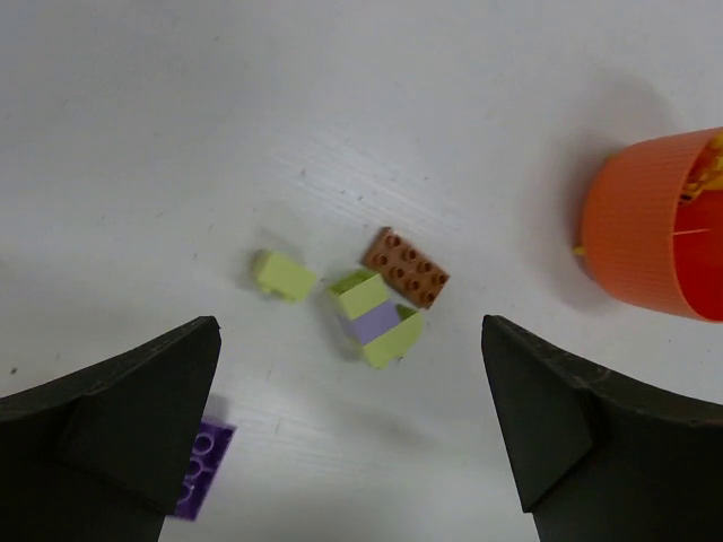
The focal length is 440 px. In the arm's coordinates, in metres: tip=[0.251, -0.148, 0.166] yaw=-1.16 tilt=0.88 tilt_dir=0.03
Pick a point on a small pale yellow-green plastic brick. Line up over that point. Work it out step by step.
Small pale yellow-green plastic brick: at (279, 276)
Spot straight below the gripper: (270, 288)
Error right in the picture ~ 0.005 m
Error up in the picture ~ 0.007 m
Picture right, in the arm's axes = (cos(yaw), sin(yaw)) = (cos(-1.16), sin(-1.16)) = (0.399, -0.917)
Picture up, in the arm's axes = (-sin(yaw), cos(yaw)) = (0.917, 0.399)
Move = error right * picture right + error up * picture up = 0.005 * (0.399, -0.917) + 0.007 * (0.917, 0.399) = (0.008, -0.002) m
New position = tip + move = (0.251, -0.148) + (0.008, -0.002) = (0.259, -0.150) m
Length of the move = sqrt(0.008**2 + (-0.002)**2) = 0.008 m
Lined up to begin with (within 0.02 m)? 0.008 < 0.02, so yes
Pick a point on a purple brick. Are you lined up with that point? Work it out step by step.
Purple brick: at (215, 435)
Spot straight below the gripper: (270, 288)
Error right in the picture ~ -0.034 m
Error up in the picture ~ -0.091 m
Picture right, in the arm's axes = (cos(yaw), sin(yaw)) = (cos(-1.16), sin(-1.16)) = (0.399, -0.917)
Picture up, in the arm's axes = (-sin(yaw), cos(yaw)) = (0.917, 0.399)
Move = error right * picture right + error up * picture up = -0.034 * (0.399, -0.917) + (-0.091) * (0.917, 0.399) = (-0.097, -0.005) m
New position = tip + move = (0.251, -0.148) + (-0.097, -0.005) = (0.154, -0.153) m
Length of the move = sqrt((-0.097)**2 + (-0.005)**2) = 0.097 m
Lined up (within 0.02 m)? 0.097 >= 0.02, so no
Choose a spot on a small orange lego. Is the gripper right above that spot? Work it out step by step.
Small orange lego: at (392, 256)
Spot straight below the gripper: (270, 288)
Error right in the picture ~ 0.092 m
Error up in the picture ~ 0.016 m
Picture right, in the arm's axes = (cos(yaw), sin(yaw)) = (cos(-1.16), sin(-1.16)) = (0.399, -0.917)
Picture up, in the arm's axes = (-sin(yaw), cos(yaw)) = (0.917, 0.399)
Move = error right * picture right + error up * picture up = 0.092 * (0.399, -0.917) + 0.016 * (0.917, 0.399) = (0.051, -0.078) m
New position = tip + move = (0.251, -0.148) + (0.051, -0.078) = (0.302, -0.226) m
Length of the move = sqrt(0.051**2 + (-0.078)**2) = 0.093 m
Lined up (within 0.02 m)? 0.093 >= 0.02, so no
